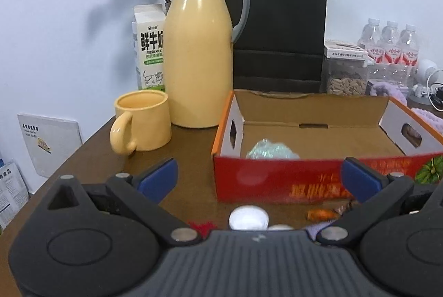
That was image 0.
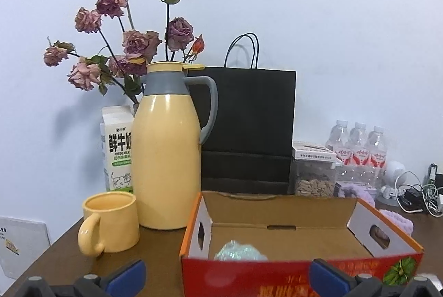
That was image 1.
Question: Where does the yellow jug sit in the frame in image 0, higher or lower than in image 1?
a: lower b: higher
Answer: b

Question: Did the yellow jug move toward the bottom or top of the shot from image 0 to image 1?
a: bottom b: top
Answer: a

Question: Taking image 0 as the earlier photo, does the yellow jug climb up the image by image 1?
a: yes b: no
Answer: b

